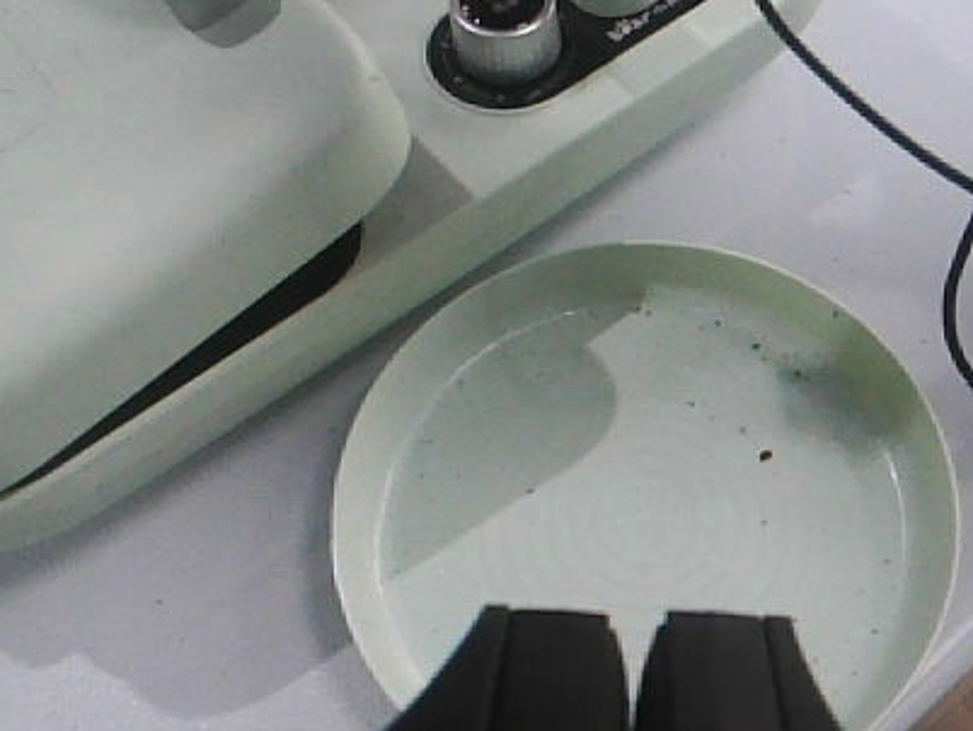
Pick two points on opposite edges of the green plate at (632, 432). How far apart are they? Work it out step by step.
Physical size ≈ 18.5 cm
Edges: (342, 461), (955, 506)
Size in pixels = sqrt((955 - 342)^2 + (506 - 461)^2) = 615 px
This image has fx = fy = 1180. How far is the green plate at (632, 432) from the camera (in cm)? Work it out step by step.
Depth = focal length * physical size / size in pixels = 1180 * 18.5 / 615 = 35.5 cm
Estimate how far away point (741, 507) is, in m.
0.368
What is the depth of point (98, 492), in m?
0.327
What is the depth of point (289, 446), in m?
0.381
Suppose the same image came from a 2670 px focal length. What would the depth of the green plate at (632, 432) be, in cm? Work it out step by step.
Depth = focal length * physical size / size in pixels = 2670 * 18.5 / 615 = 80.3 cm
